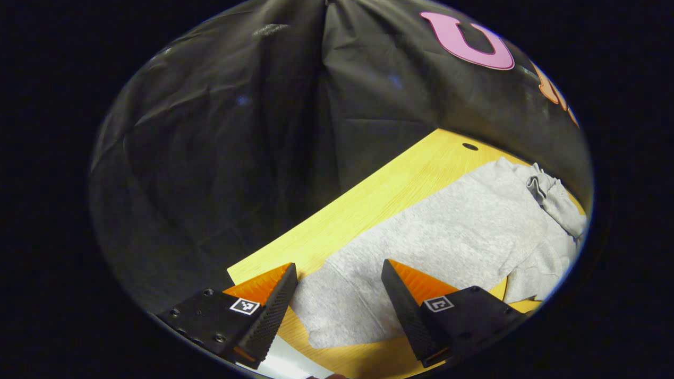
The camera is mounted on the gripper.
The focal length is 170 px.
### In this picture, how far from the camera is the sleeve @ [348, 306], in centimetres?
10.9

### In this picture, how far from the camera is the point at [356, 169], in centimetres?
75.0

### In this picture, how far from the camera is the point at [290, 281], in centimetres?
11.7

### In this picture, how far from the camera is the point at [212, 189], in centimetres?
33.5

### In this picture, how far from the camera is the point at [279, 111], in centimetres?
40.6

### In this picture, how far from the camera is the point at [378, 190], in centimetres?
24.8

